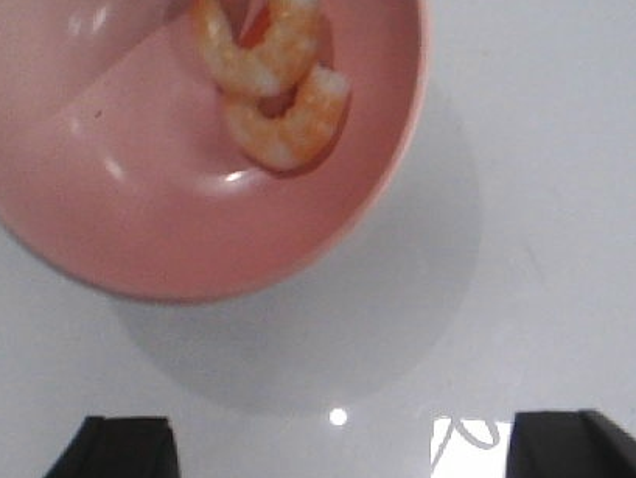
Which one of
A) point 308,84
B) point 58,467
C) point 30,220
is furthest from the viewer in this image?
point 308,84

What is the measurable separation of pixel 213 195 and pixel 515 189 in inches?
4.11

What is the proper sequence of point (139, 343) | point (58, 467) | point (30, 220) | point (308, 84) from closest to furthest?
1. point (58, 467)
2. point (30, 220)
3. point (308, 84)
4. point (139, 343)

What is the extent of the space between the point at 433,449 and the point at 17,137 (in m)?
0.17

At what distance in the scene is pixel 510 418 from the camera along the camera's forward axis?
264 millimetres

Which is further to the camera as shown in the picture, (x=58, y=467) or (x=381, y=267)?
(x=381, y=267)

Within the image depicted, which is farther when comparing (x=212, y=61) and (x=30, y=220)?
(x=212, y=61)

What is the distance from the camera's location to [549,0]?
0.27m

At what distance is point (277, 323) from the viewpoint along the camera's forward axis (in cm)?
27.2

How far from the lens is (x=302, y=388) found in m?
0.27

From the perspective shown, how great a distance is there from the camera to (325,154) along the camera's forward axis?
25.4 cm

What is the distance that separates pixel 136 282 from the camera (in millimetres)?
214

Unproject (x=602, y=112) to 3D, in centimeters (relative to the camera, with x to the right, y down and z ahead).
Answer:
(9.8, -4.3, 26.5)

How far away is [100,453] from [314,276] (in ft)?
0.57

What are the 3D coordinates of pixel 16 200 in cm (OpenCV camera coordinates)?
(-8.7, -1.1, 22.3)

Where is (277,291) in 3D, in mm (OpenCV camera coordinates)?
(-14, 19, 272)

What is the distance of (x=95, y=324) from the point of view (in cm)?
27.6

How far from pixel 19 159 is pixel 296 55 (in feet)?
0.30

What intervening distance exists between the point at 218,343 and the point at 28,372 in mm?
70

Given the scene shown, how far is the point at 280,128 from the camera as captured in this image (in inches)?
10.02

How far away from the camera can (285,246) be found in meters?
0.22

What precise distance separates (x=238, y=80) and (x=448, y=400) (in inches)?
5.14

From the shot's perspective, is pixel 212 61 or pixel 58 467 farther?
pixel 212 61
